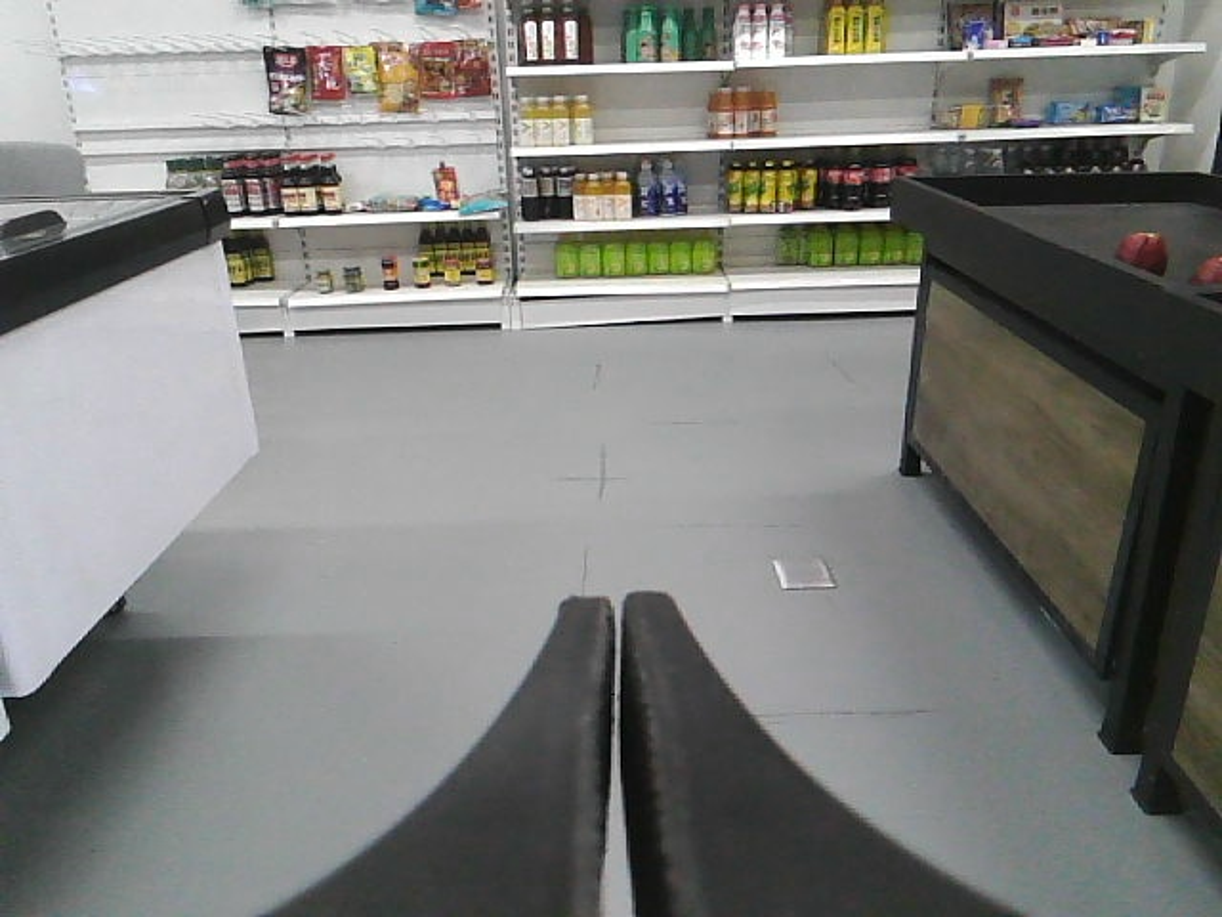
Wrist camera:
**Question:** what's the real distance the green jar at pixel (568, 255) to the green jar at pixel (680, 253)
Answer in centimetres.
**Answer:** About 48.7 centimetres.

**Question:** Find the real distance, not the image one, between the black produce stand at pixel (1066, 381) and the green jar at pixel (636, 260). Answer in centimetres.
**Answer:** About 266.4 centimetres.

